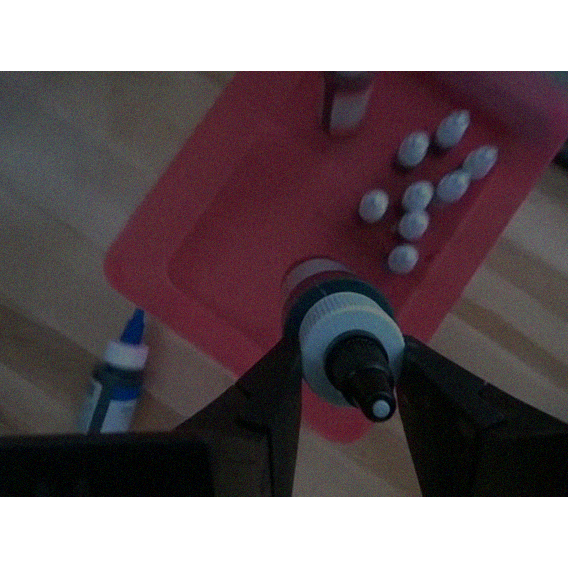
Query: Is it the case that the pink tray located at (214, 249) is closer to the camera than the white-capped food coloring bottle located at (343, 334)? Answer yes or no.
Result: No
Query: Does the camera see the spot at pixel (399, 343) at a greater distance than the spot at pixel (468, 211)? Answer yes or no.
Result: No
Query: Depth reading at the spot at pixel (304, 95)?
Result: 11.7 inches
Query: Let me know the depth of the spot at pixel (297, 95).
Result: 11.7 inches
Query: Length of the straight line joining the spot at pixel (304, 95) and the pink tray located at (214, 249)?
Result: 5.4 inches
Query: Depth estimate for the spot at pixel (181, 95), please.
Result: 11.9 inches
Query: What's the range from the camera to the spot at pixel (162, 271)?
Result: 11.8 inches
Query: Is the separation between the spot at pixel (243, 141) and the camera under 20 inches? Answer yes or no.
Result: Yes
